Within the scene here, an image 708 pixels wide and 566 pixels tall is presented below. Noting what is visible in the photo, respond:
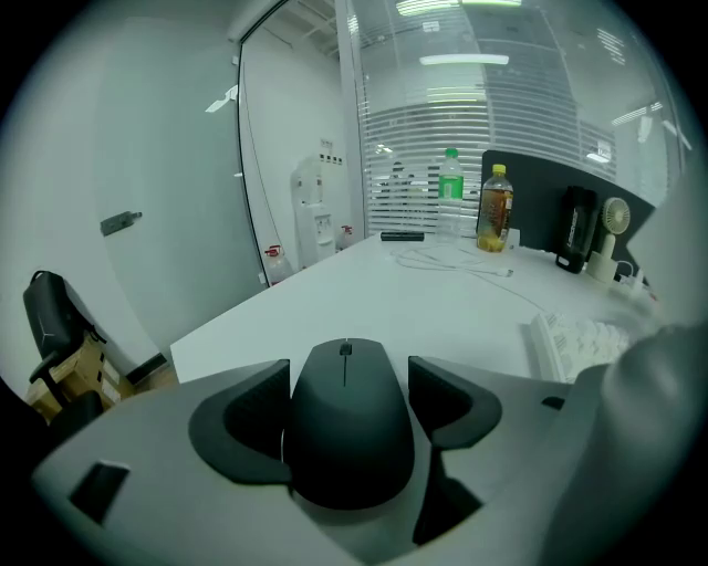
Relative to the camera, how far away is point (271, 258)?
139.0 cm

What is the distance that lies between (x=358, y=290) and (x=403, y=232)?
0.961 ft

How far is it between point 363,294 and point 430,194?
1.446 feet

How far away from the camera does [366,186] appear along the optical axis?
21.39 inches

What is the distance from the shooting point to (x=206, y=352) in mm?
131

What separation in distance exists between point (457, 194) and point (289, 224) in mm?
1644

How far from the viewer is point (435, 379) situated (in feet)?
0.216

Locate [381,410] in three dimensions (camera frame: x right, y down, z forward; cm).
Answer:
(1.3, 6.2, 6.6)

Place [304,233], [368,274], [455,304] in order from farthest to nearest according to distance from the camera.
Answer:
[304,233] → [368,274] → [455,304]

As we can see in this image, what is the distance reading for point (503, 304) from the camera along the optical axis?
0.547ft

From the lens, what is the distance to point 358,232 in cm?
62.1

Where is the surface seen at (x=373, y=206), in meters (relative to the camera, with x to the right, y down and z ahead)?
(0.073, -0.262, 0.565)

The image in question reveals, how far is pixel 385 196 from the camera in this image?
53.2cm

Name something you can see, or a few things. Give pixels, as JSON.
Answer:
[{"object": "black mouse", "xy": [349, 443]}]

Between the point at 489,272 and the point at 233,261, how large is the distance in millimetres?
1303

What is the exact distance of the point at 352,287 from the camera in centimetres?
23.0

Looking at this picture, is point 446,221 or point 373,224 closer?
point 446,221

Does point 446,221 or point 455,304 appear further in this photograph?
point 446,221
